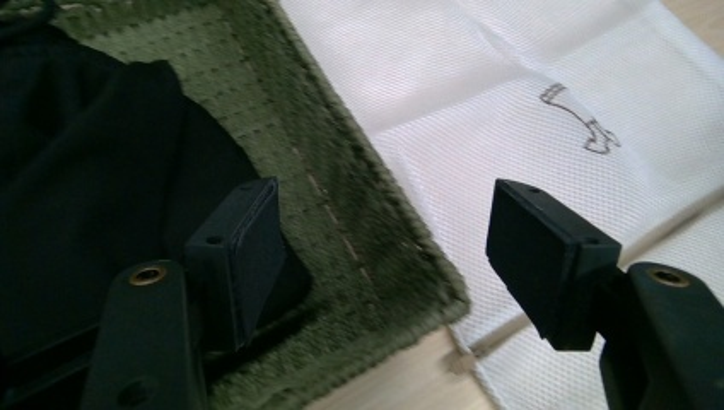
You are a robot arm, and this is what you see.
Prompt: Depth reading at the surface at (x=571, y=287)? Measure in centimeters.
Response: 7.5 cm.

Prompt: What's the distance to the surface at (x=120, y=139) from the camera position? Measure in centimeters.
Response: 19.0 cm.

Prompt: So how far away from us is the surface at (x=299, y=180) in this picture? Measure in centimeters.
Response: 28.2 cm.

Prompt: 40 cm: is the surface at (x=552, y=392) farther than that from the camera? True or false?
Response: False.

Prompt: Calculate the distance from the surface at (x=345, y=207) to the surface at (x=120, y=139). Measure in centimeters.
Response: 12.9 cm.

Prompt: Could you check which is nearer to the camera, the surface at (x=180, y=17) or the surface at (x=58, y=151)?
Response: The surface at (x=58, y=151).

Prompt: The surface at (x=180, y=17) and the surface at (x=299, y=180): distance? Measure in centimeters.
Response: 20.0 cm.

